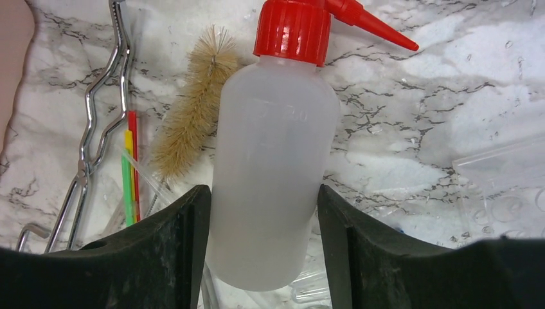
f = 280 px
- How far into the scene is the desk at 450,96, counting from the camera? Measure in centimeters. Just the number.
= 15.4
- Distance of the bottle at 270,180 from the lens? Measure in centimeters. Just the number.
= 12.3
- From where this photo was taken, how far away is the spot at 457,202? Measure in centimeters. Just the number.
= 16.7
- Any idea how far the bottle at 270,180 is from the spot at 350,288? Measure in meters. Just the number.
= 0.055
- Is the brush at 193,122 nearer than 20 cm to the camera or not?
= Yes
